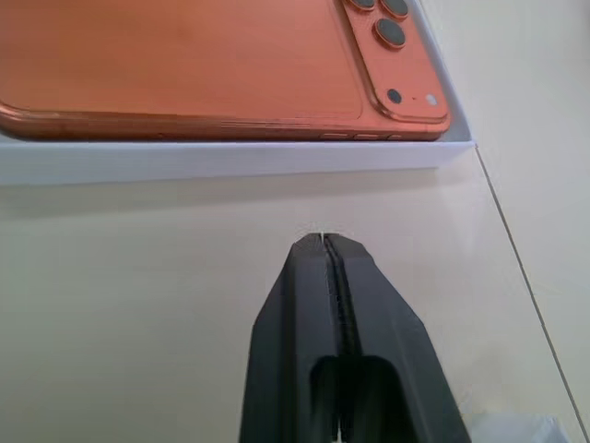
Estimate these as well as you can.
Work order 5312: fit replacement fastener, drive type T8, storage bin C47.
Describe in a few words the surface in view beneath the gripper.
A plain, pale, smooth surface
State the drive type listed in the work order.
The drive type listed is T8.
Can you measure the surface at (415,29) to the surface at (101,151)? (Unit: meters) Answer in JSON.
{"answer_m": 0.167}
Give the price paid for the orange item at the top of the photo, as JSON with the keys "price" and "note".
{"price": null, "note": "The price can't be told from the photo."}
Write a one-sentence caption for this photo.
A dark gripper points toward an orange phone lying in a pale, shallow box.
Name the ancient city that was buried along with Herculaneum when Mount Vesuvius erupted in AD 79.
Pompeii was buried along with Herculaneum in that eruption.
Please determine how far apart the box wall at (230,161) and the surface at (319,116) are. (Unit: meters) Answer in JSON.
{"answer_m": 0.039}
